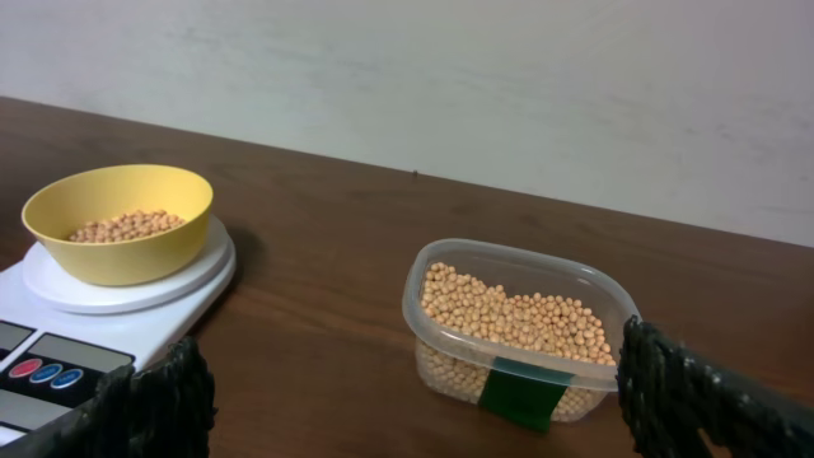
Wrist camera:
Q: The gripper needs to line up with the bowl at (92, 196); what side-to-side move does that take, in mm? Answer in JSON. Count left as positive.
A: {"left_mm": 253}
Q: Give the distance from the end effector fingertips to the scale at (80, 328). Report lengths in mm. Answer in JSON.
A: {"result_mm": 281}
Q: How much more forward travel do the fingers need to be level with the bowl at (92, 196), in mm? Answer in JSON.
A: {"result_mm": 237}
